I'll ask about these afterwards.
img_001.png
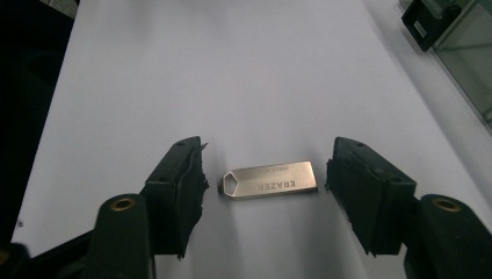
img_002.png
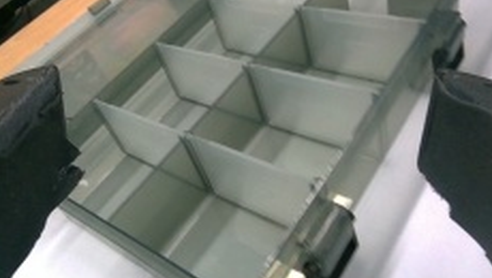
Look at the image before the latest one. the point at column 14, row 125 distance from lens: 13 cm.
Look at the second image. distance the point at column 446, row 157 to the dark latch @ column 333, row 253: 8 cm.
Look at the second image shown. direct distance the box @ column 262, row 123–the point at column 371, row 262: 9 cm.
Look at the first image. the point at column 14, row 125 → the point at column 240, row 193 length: 12 cm.
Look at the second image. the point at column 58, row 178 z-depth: 9 cm.
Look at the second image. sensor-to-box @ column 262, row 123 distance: 24 cm.
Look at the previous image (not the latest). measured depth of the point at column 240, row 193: 10 cm.
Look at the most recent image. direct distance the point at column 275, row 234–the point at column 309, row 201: 5 cm.
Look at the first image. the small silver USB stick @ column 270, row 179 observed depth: 11 cm.
